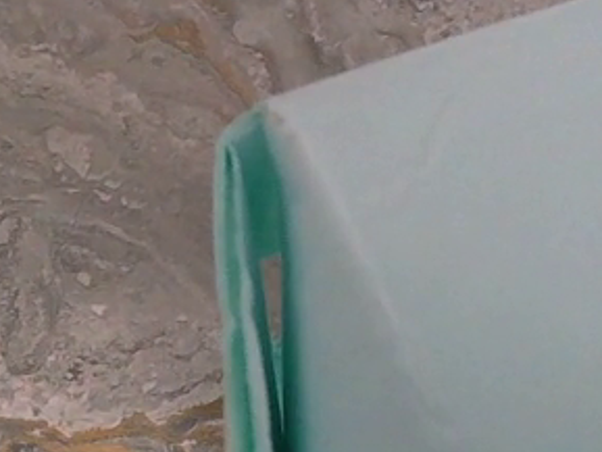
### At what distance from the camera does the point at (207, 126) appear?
Roughly 17.6 centimeters

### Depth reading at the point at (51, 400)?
Roughly 16.2 centimeters

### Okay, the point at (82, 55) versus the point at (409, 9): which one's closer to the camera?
The point at (82, 55)

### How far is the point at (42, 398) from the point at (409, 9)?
Roughly 12.0 centimeters

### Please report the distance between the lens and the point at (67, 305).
Roughly 16.4 centimeters

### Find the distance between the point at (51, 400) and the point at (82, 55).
Roughly 7.0 centimeters

